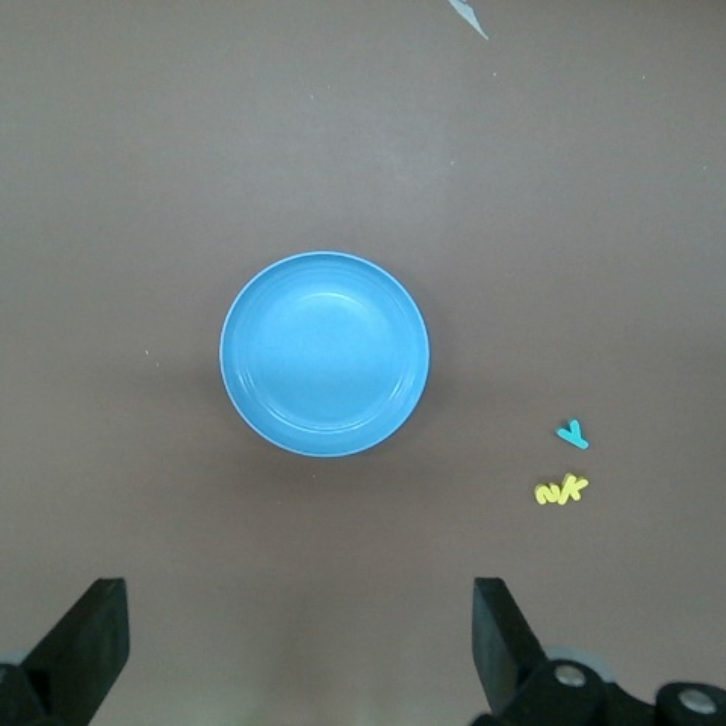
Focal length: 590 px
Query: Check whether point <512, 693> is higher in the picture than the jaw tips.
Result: No.
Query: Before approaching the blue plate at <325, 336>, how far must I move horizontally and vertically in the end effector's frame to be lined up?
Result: You'd move 0.003 m left and 0.058 m up.
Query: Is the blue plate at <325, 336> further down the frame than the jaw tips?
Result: No.
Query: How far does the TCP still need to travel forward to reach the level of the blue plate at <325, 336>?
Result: The blue plate at <325, 336> is 0.415 m ahead.
